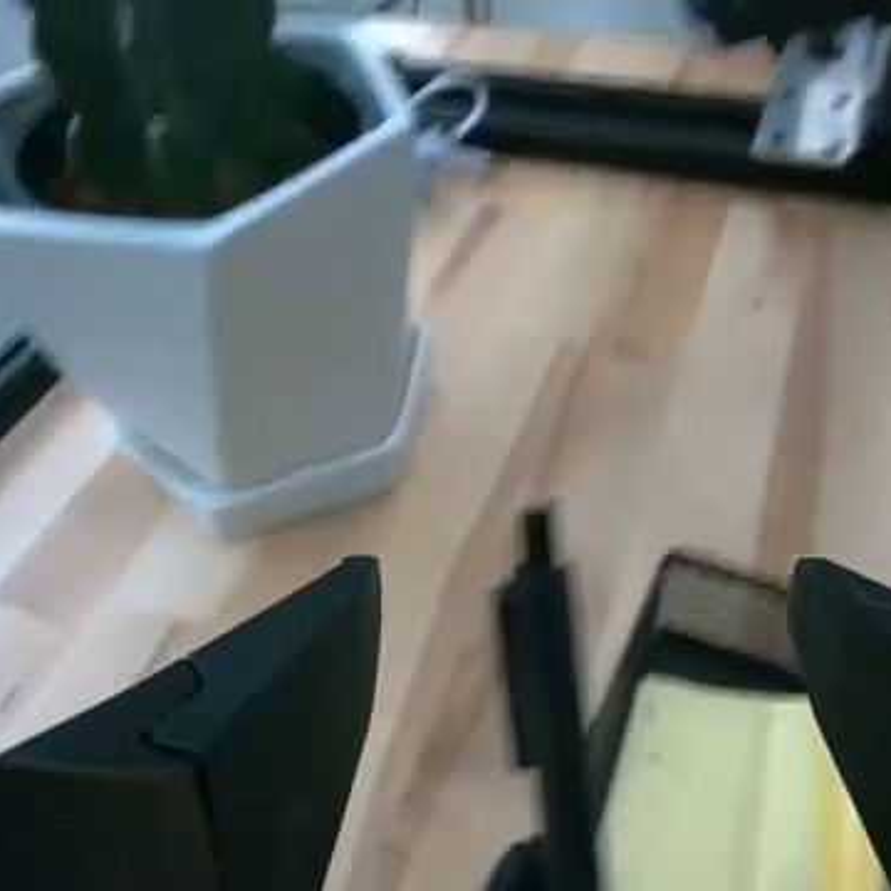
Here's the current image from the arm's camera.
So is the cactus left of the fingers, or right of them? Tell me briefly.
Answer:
Left, as far as I can tell.
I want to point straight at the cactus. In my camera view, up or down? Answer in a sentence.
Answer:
It has to go up to point at the cactus.
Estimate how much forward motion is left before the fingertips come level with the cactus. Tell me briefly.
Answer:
Estimated 5.2 inches.
